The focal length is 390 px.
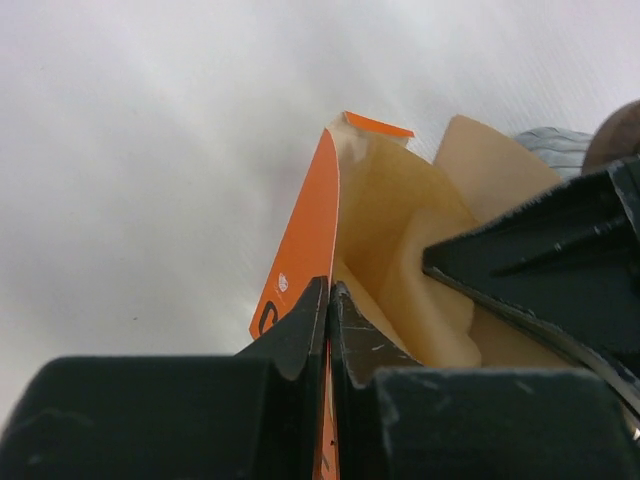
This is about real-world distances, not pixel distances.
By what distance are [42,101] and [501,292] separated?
0.884ft

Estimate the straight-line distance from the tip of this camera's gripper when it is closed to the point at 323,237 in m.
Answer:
0.022

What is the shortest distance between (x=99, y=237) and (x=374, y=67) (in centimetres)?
21.4

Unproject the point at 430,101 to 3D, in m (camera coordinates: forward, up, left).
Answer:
(0.281, 0.101, -0.076)

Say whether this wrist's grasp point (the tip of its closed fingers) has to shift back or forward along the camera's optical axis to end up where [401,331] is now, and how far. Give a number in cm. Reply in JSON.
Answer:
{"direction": "forward", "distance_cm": 3.0}

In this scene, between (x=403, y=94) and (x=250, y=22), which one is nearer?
(x=250, y=22)

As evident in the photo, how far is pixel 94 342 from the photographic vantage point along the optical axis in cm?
24.6

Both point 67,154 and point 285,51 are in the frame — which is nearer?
point 67,154

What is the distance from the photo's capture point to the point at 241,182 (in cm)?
25.8

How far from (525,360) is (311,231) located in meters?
0.101

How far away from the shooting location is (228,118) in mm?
253

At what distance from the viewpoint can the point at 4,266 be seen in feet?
0.761

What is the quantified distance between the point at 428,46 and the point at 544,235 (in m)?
0.188

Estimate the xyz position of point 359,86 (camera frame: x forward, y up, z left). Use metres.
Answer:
(0.270, 0.107, -0.024)

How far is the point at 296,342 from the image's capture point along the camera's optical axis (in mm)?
87

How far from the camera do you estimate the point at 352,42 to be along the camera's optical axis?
0.266m

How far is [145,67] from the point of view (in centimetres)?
24.0

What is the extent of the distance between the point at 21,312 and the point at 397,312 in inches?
8.89

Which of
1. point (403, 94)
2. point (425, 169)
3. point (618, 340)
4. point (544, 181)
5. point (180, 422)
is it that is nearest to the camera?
point (180, 422)

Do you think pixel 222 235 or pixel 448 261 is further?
pixel 222 235

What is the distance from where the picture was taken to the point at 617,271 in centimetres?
12.8

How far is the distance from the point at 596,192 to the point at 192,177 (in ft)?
0.708

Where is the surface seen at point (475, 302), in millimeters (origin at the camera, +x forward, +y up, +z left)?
(167, -27, -65)

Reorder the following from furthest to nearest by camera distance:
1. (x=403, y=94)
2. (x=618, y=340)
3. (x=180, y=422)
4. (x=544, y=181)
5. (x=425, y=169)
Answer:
(x=403, y=94), (x=425, y=169), (x=544, y=181), (x=618, y=340), (x=180, y=422)

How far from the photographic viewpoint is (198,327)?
25.9 centimetres

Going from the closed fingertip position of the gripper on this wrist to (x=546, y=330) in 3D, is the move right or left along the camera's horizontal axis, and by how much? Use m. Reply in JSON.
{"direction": "right", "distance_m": 0.076}

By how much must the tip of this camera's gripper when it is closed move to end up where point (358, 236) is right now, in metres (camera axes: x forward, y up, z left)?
(0.037, 0.021, -0.015)
